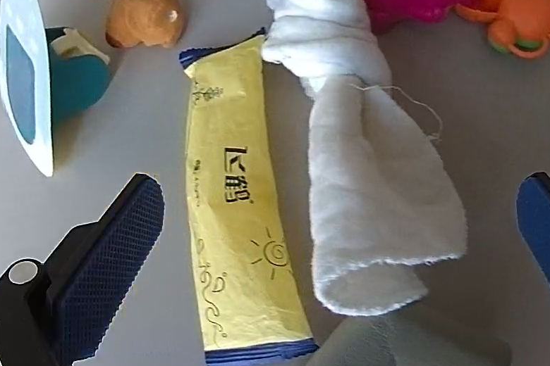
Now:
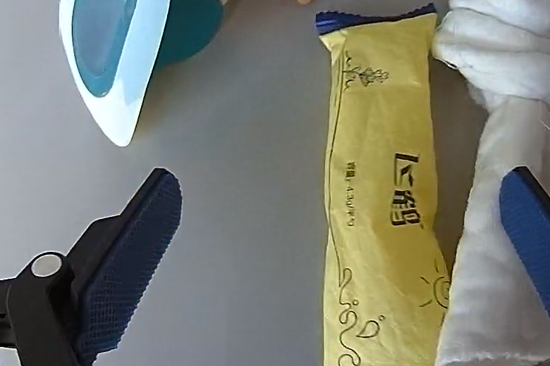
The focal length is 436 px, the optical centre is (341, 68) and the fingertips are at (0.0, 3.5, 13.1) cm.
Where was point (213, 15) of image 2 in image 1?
[100, 71]
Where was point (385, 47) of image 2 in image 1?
[221, 69]
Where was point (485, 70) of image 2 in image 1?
[300, 57]
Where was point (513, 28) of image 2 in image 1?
[320, 22]
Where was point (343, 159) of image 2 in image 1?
[192, 158]
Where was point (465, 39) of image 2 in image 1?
[283, 38]
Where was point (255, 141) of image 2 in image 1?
[141, 157]
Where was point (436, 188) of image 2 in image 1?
[272, 169]
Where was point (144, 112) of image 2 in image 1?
[57, 153]
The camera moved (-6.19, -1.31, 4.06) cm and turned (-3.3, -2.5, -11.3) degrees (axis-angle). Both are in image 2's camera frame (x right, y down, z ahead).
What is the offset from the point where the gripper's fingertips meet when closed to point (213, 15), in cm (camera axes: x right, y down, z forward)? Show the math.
Match in image 1: (100, 71)
Lens distortion: too large to triangulate
Depth by eye ≈ 16.3 cm
Right of the camera ≈ -5.0 cm
Down from the camera ≈ -2.1 cm
Offset = (right, down, depth) - fingertips = (-5.0, -2.1, 16.3) - (0.0, 3.5, 13.1) = (-5.0, -5.6, 3.2) cm
Is that point where the fingertips would close? no
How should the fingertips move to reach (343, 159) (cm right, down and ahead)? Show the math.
Match in image 1: (192, 158)
Lens distortion: too large to triangulate
Depth by eye ≈ 13.6 cm
Right of the camera = (x - centre x) * depth / focal length = (343 - 341) * 13.6 / 436 = 0.1 cm
Down from the camera = (y - centre y) * depth / focal length = (159 - 68) * 13.6 / 436 = 2.8 cm
Offset = (right, down, depth) - fingertips = (0.1, 2.8, 13.6) - (0.0, 3.5, 13.1) = (0.1, -0.7, 0.5) cm
Is that point where the fingertips would close? maybe
